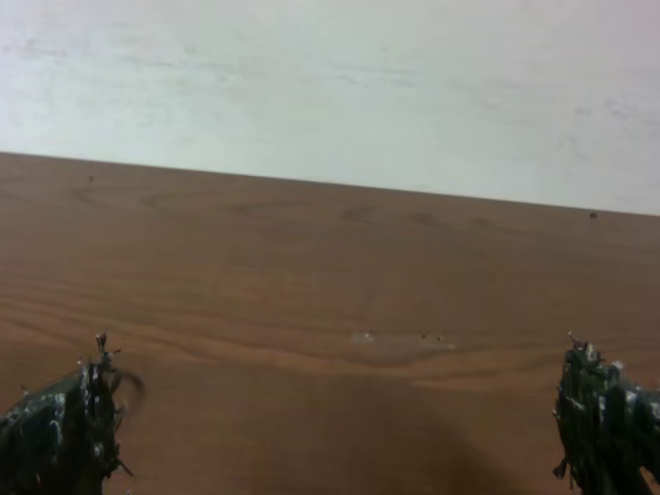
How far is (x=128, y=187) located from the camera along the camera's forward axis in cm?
56.0

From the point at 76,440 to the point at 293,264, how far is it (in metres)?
0.357

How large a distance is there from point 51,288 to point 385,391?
0.970ft

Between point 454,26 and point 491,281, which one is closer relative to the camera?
point 491,281

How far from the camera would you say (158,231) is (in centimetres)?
47.3

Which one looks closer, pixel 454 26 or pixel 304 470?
pixel 304 470

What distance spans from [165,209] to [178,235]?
0.209ft

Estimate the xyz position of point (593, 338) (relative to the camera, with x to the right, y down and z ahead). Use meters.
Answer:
(0.221, 0.077, 0.373)

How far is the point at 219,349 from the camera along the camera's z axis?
13.14 inches

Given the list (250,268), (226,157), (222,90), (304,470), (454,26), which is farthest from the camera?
(226,157)

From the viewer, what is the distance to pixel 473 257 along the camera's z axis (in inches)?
18.57

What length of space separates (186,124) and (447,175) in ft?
1.163

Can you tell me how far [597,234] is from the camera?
53.9cm

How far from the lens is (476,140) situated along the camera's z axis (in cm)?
57.8

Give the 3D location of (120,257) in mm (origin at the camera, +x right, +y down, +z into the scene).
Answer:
(-202, 10, 428)

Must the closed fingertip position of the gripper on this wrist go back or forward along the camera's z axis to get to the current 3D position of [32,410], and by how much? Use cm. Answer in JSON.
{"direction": "back", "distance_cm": 2.1}

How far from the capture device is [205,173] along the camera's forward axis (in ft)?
2.003

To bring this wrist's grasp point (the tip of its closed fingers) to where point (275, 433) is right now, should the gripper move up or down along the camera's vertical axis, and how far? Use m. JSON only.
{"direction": "down", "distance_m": 0.081}

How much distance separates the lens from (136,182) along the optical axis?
1.881 ft

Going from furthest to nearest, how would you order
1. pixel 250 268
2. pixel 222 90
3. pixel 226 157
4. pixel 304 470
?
pixel 226 157, pixel 222 90, pixel 250 268, pixel 304 470

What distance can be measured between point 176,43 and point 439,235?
15.35 inches

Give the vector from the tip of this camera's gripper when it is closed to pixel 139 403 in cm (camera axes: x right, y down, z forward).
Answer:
(-12.3, 6.7, 19.4)

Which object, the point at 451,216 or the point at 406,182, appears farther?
the point at 406,182

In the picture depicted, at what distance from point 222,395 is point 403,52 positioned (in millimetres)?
435

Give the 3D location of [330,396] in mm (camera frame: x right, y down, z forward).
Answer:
(1, 102, 304)

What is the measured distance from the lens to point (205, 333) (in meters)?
0.347

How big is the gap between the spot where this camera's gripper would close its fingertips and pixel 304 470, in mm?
189
